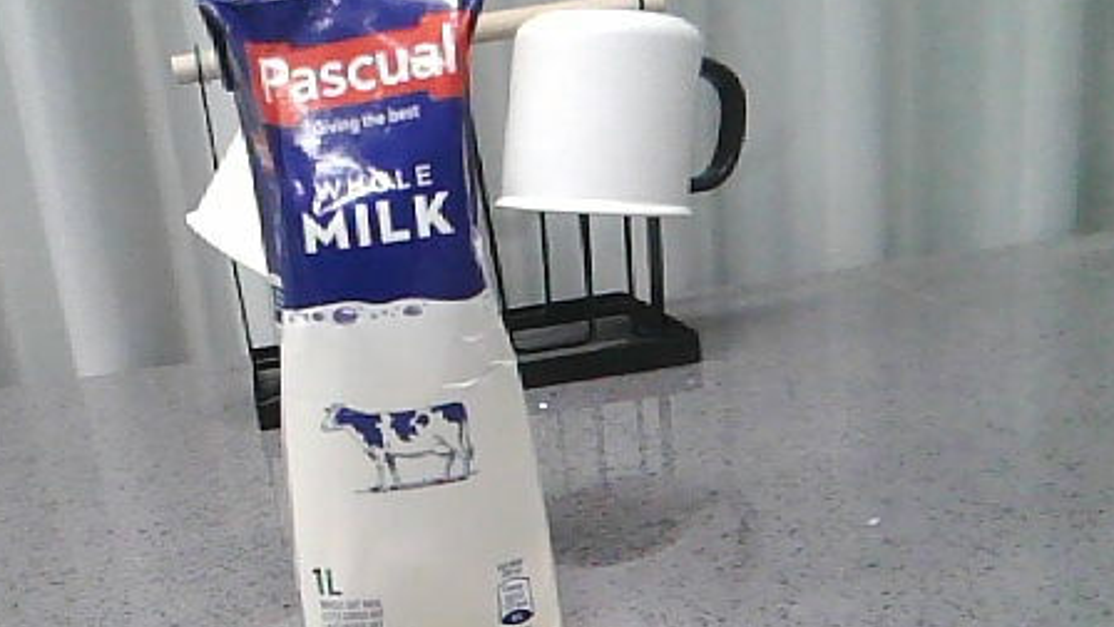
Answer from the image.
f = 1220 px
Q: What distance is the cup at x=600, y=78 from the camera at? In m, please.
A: I'd estimate 0.539 m.
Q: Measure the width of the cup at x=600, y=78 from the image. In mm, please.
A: Around 85 mm across.
